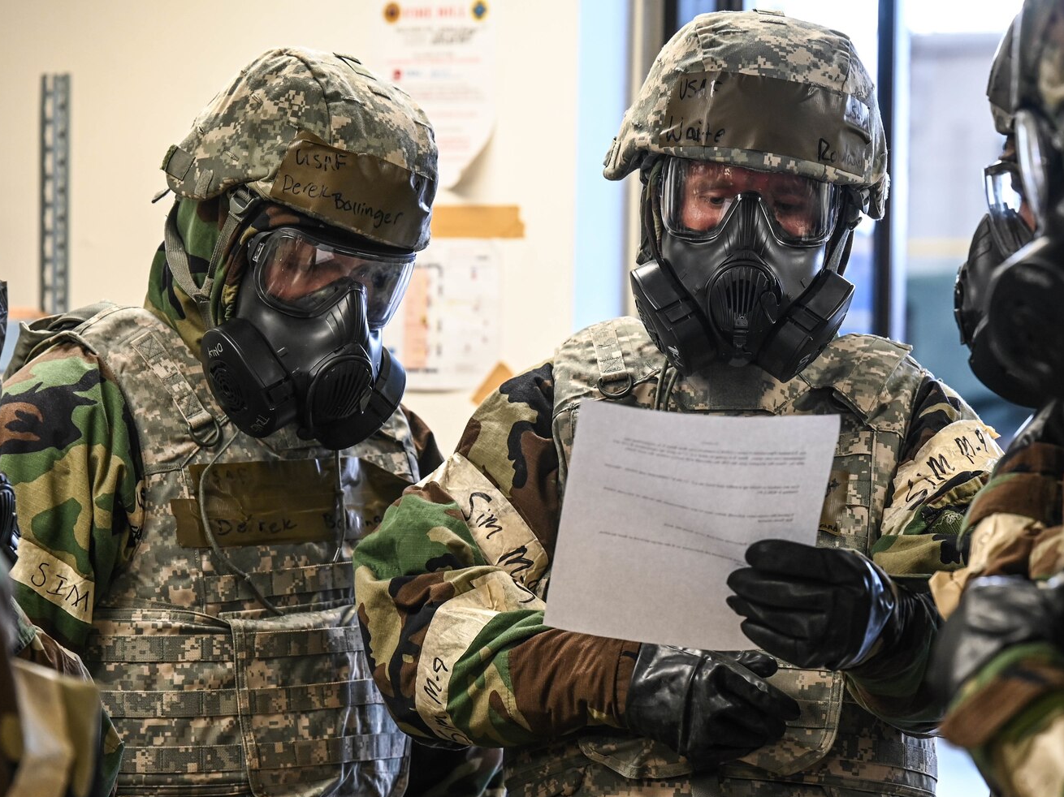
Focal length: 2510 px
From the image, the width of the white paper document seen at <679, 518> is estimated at 0.26 m.
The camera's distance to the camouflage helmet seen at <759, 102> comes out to 2.41 m.
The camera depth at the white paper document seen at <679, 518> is 2.22 m.
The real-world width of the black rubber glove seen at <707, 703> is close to 0.11 m.
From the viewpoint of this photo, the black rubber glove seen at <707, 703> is 2.26 m away.
